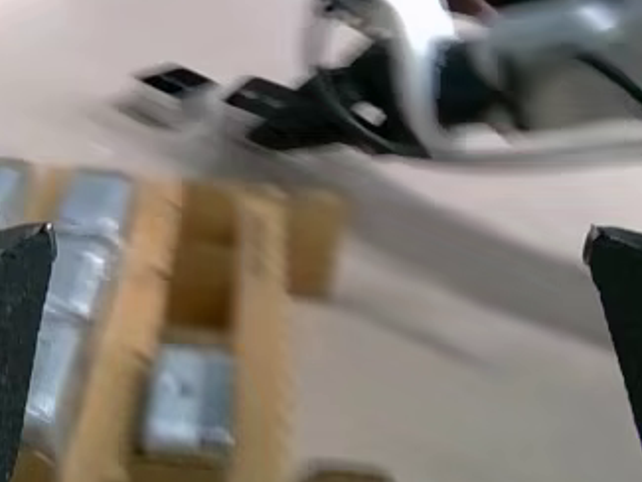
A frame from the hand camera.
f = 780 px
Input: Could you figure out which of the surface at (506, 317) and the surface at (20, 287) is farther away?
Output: The surface at (506, 317).
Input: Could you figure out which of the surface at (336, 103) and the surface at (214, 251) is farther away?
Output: The surface at (336, 103).
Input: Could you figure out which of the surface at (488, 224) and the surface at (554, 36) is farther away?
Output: The surface at (488, 224).
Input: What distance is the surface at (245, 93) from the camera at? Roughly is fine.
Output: Approximately 446 mm.
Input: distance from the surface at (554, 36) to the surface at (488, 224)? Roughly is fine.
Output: Approximately 111 mm.
